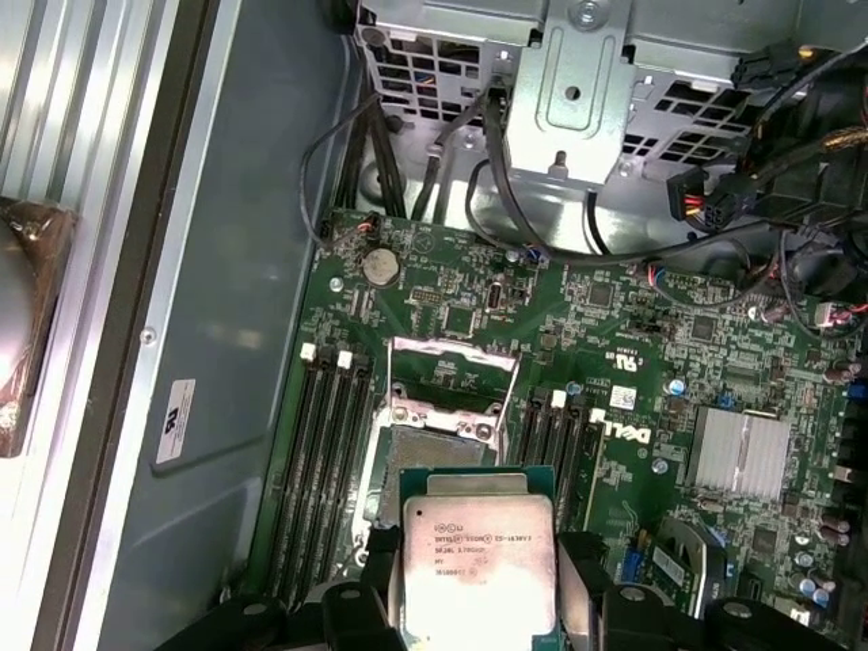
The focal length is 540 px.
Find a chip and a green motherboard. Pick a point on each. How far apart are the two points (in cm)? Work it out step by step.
Chip: pixel (703, 324), depth ≈ 29.4 cm
Green motherboard: pixel (628, 376), depth ≈ 29.5 cm
Difference in the image plane ≈ 5.0 cm
Depth difference = 29.5 - 29.4 = 0.1 cm
Total distance = √(difference in the image plane² + depth difference²) = √(5.0² + 0.1²) = 5.0 cm
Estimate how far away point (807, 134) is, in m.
0.22
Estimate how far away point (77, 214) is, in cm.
34.0
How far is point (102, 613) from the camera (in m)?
0.15
